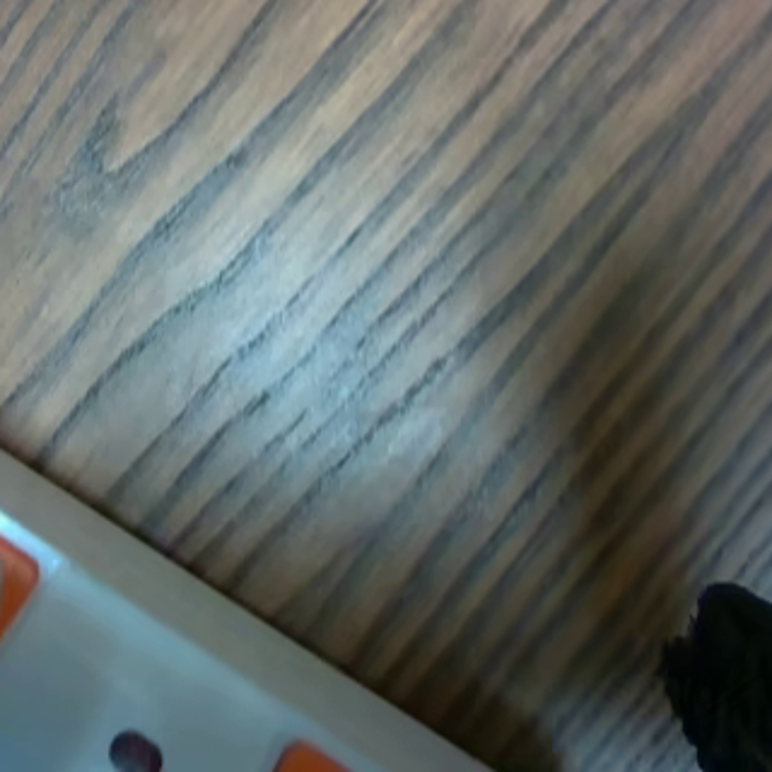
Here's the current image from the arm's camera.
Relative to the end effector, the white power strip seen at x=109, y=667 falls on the left.
